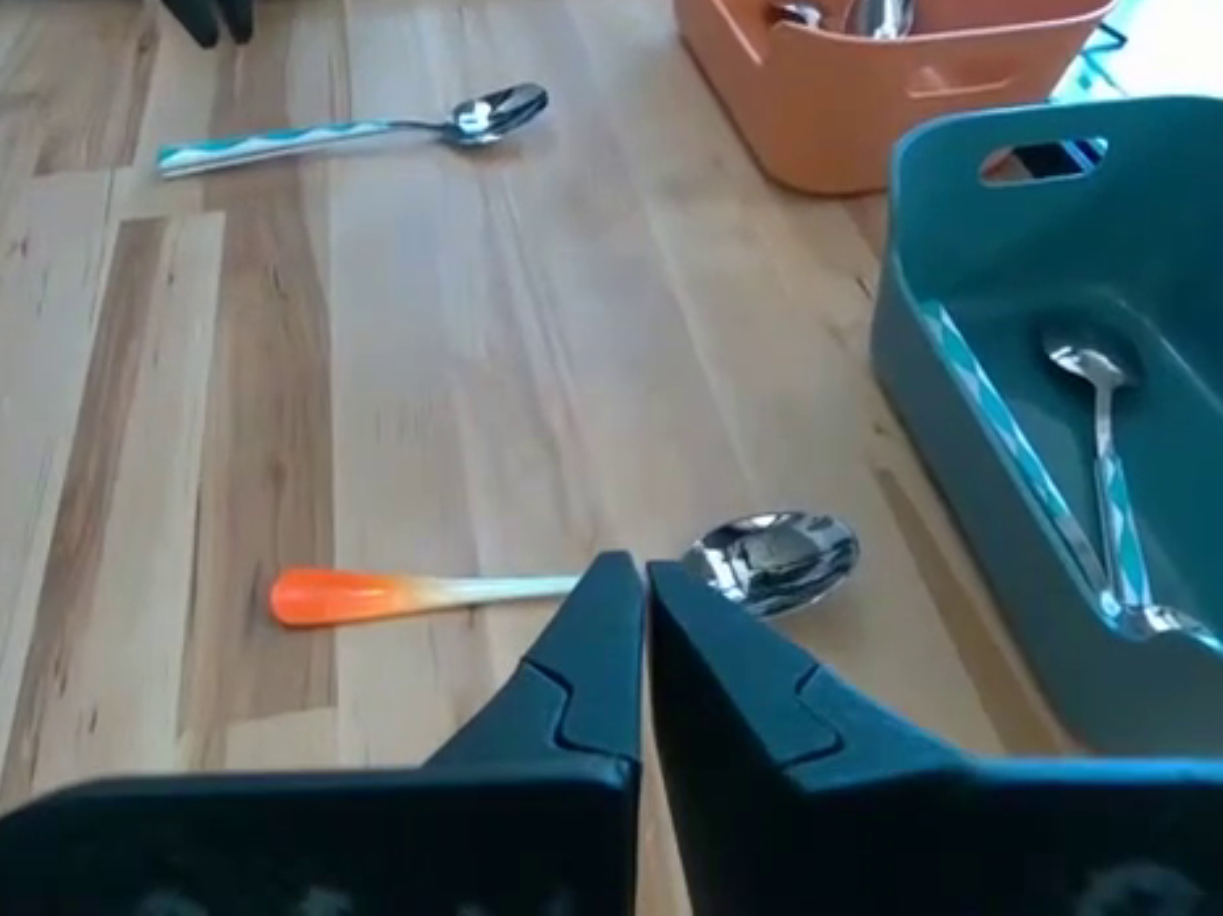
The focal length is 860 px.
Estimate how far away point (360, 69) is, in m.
0.43
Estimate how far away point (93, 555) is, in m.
0.26
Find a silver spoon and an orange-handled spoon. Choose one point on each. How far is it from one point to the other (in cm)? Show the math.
Silver spoon: pixel (489, 116), depth ≈ 39.4 cm
Orange-handled spoon: pixel (318, 597), depth ≈ 25.2 cm
Gap in the image plane ≈ 20.0 cm
Depth gap = 39.4 − 25.2 = 14.2 cm
Total distance = √(gap in the image plane² + depth gap²) = √(20.0² + 14.2²) = 24.5 cm
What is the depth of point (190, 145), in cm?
38.6
